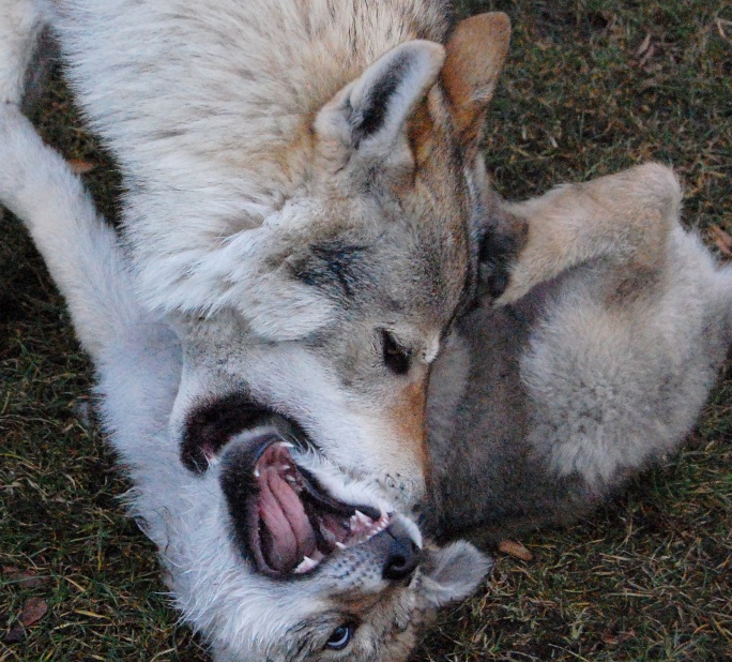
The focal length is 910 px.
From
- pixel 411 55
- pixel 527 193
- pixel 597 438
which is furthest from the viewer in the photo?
pixel 527 193

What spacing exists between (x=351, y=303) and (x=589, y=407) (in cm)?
129

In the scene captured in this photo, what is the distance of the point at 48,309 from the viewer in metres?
3.58

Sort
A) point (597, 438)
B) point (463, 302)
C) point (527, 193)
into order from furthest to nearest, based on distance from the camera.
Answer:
point (527, 193) → point (597, 438) → point (463, 302)

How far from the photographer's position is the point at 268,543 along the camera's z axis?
2784 millimetres

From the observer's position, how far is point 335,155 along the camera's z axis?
2.29m

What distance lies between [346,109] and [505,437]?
59.3 inches

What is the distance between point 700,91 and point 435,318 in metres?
2.87

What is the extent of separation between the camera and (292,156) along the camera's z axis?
2319 millimetres

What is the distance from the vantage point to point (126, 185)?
2614 millimetres

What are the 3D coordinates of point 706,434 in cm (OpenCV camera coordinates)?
(141, 43, 376)

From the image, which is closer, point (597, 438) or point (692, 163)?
point (597, 438)

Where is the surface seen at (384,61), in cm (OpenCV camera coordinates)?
(4, -62, 211)

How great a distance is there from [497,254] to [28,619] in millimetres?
1933

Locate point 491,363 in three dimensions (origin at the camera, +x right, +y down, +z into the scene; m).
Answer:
(0.46, 0.12, 3.35)

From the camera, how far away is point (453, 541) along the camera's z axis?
128 inches

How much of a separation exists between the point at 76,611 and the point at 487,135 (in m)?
2.80

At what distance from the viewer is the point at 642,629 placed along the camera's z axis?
3.21 m

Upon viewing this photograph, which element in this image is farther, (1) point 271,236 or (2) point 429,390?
(2) point 429,390

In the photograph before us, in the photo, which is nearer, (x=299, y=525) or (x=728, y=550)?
(x=299, y=525)

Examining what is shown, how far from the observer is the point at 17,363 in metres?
3.41

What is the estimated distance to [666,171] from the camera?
3.52m

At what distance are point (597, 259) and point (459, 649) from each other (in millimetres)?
1498
